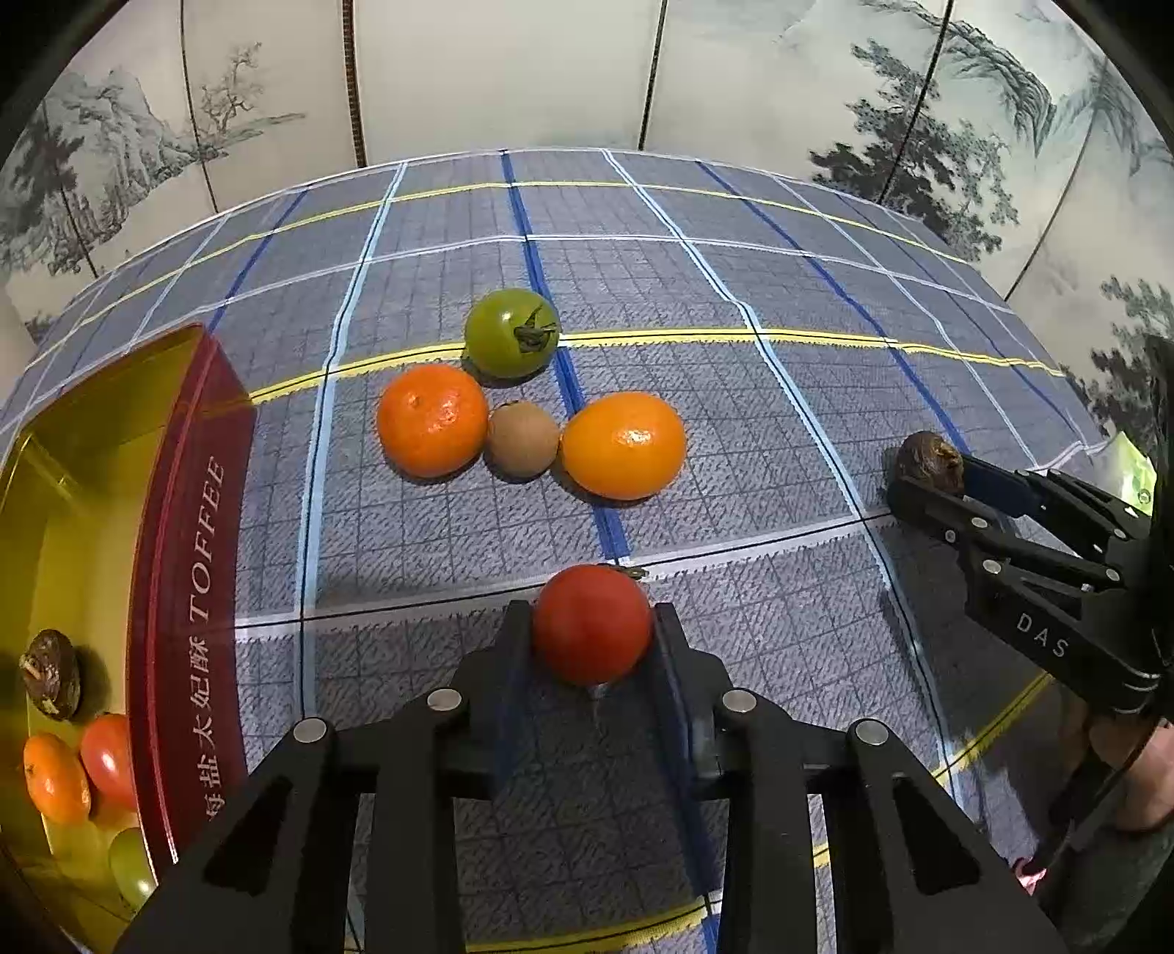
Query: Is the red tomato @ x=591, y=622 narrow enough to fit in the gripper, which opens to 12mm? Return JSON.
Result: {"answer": false}
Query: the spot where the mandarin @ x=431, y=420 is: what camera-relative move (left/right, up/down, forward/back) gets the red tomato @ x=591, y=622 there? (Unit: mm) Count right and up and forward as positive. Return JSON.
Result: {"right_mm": -49, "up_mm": 52, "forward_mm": 30}
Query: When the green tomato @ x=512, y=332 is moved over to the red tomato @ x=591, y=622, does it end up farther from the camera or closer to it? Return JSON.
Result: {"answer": "closer"}
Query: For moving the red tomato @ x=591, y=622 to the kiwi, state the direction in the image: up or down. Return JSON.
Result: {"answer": "up"}
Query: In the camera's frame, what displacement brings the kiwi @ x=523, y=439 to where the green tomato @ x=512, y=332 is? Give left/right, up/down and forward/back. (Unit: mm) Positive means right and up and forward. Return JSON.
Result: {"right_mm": -7, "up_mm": 42, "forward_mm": 17}
